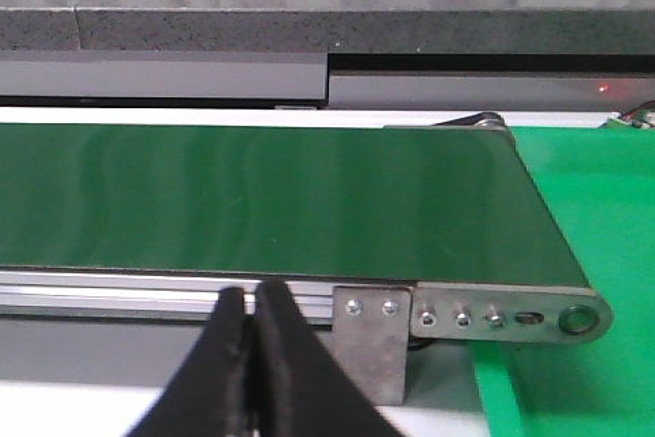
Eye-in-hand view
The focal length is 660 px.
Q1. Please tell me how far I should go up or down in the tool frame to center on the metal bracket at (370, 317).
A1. down: 0.092 meters

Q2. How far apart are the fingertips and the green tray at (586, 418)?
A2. 0.240 meters

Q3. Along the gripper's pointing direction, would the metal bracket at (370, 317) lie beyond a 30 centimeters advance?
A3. no

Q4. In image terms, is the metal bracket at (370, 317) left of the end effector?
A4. no

